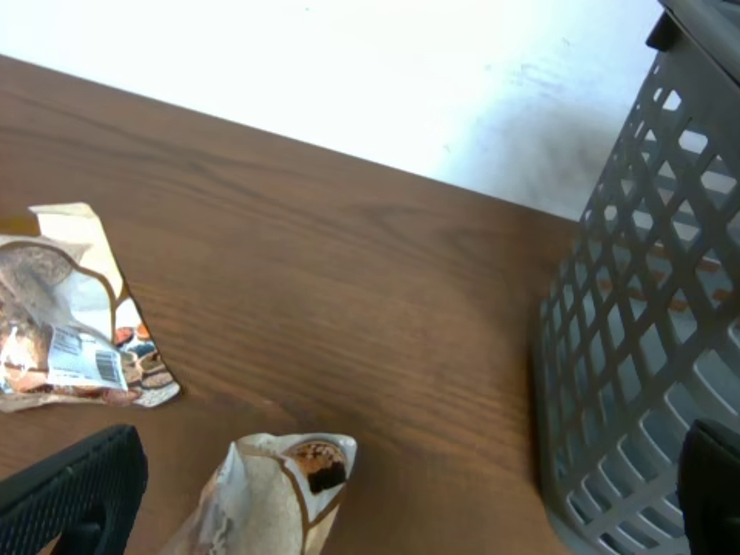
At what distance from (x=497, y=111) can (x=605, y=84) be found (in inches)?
4.40

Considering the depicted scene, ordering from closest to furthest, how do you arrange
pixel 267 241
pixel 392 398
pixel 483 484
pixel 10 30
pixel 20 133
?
pixel 483 484
pixel 392 398
pixel 267 241
pixel 20 133
pixel 10 30

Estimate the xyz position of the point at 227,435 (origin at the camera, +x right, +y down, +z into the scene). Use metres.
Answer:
(-0.093, 0.103, 0.328)

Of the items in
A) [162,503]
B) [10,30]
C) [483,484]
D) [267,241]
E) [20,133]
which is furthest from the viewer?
[10,30]

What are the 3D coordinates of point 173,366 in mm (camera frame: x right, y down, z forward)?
(-139, 63, 356)

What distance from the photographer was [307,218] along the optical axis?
1.655ft

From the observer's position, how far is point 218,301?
0.40 metres

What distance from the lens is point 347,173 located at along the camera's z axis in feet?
1.90

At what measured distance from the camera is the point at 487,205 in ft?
1.96

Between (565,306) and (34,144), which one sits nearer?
(565,306)

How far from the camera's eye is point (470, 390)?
0.40 meters

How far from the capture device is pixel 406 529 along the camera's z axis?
1.019 ft

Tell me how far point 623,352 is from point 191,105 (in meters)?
0.55

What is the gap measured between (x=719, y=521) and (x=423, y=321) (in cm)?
36.0

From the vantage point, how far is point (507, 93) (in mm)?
536

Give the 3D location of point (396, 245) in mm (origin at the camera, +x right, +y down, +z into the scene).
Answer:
(27, -32, 503)

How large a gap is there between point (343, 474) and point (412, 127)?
0.40m

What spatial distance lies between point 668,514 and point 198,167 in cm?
49.0

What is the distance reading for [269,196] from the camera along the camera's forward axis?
1.691 ft

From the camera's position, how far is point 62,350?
0.30m

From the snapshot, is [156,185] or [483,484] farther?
[156,185]

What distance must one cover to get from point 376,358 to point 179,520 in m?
0.18
